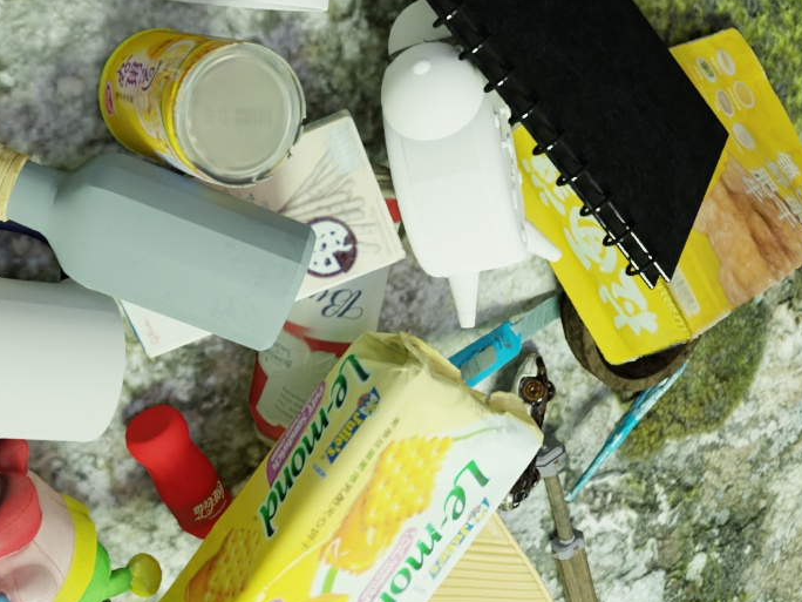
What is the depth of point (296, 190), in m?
0.55
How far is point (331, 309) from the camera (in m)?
0.59
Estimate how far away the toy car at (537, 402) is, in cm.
76.0
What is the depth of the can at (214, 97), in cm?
52.4
